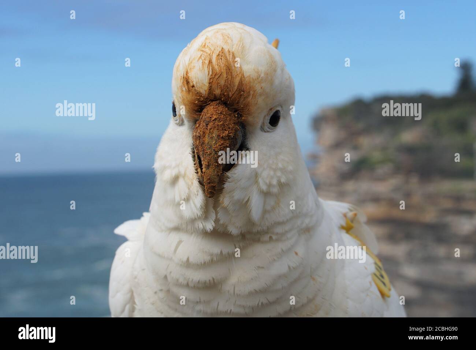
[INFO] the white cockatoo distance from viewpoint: 27.0 centimeters
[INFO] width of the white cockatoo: 16.2 centimeters
